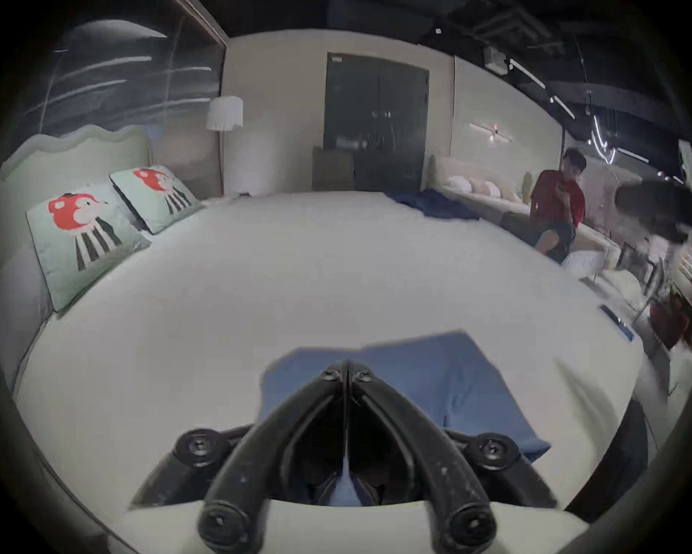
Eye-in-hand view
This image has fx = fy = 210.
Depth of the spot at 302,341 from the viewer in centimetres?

Approx. 23.5 centimetres

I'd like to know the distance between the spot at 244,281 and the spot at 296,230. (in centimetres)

Approx. 27.2 centimetres

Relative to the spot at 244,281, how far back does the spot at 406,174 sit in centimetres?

Approx. 240.7 centimetres

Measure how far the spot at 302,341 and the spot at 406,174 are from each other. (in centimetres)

Approx. 310.1 centimetres

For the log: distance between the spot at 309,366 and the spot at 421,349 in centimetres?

Approx. 12.7 centimetres

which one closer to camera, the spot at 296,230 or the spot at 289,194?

The spot at 296,230

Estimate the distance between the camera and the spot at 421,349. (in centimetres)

Approx. 22.4 centimetres

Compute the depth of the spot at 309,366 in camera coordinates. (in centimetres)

Approx. 20.4 centimetres

